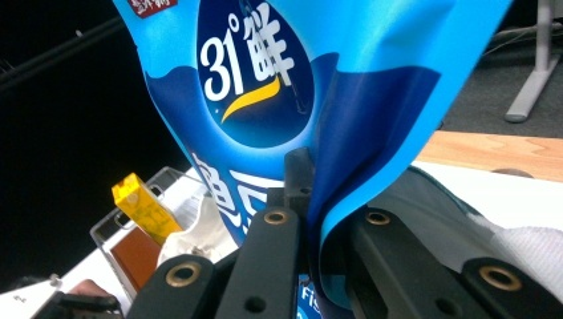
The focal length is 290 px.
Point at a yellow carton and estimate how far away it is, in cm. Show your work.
Pixel: (136, 200)
Opposite edges: (134, 219), (157, 199)
Size in the image = sqrt((157 - 134)**2 + (219 - 199)**2) = 30 px
Physical size ~ 4.2 cm
Distance = focal length * physical size / size in the image = 290 * 4.2 / 30 = 40.6 cm
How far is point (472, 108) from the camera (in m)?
1.37
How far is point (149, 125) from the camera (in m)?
1.18
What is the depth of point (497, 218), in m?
0.27
